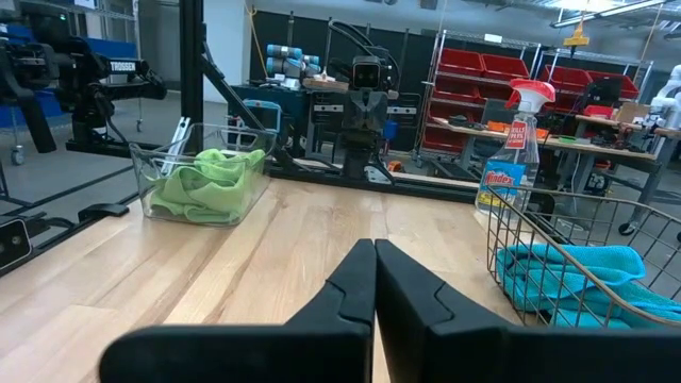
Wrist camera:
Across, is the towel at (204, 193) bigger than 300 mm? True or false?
False
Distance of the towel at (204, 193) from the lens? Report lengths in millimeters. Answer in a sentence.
I'd say 488 mm.
